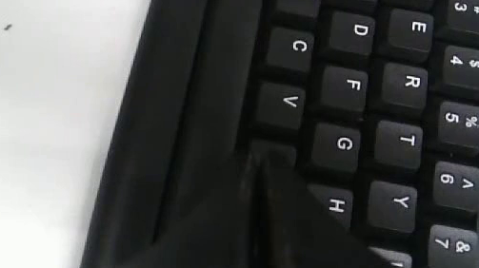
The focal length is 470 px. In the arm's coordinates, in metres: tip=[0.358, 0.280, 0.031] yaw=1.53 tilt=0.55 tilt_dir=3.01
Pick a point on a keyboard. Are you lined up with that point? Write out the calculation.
Keyboard: pixel (367, 31)
Spot straight below the gripper: (251, 204)
Error right in the picture ≈ 0.037 m
Error up in the picture ≈ 0.056 m
Picture right, in the arm's axes = (cos(yaw), sin(yaw)) = (cos(1.53), sin(1.53)) = (0.041, 0.999)
Picture up, in the arm's axes = (-sin(yaw), cos(yaw)) = (-0.999, 0.041)
Move = error right × picture right + error up × picture up = 0.037 × (0.041, 0.999) + 0.056 × (-0.999, 0.041) = (-0.054, 0.039) m
New position = tip + move = (0.358, 0.280) + (-0.054, 0.039) = (0.304, 0.319) m
Distance to move = √((-0.054)² + 0.039²) = 0.067 m
Lined up (within 0.02 m)? 0.067 ≥ 0.02, so no
